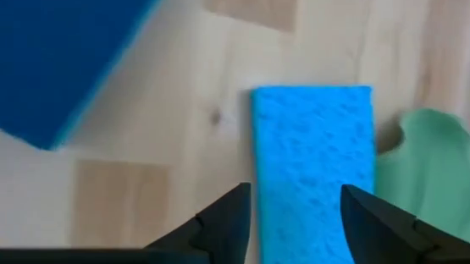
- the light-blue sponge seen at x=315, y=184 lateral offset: 0.011 m right
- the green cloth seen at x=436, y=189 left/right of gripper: right
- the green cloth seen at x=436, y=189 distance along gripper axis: 0.065 m
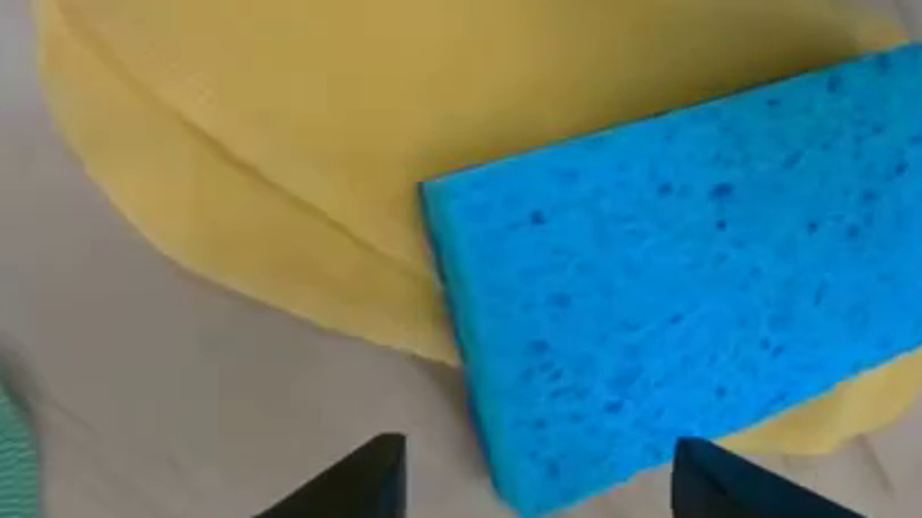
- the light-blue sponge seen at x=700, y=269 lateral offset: 0.031 m right
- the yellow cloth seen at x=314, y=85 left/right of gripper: left
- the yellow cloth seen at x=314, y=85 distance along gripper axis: 0.032 m
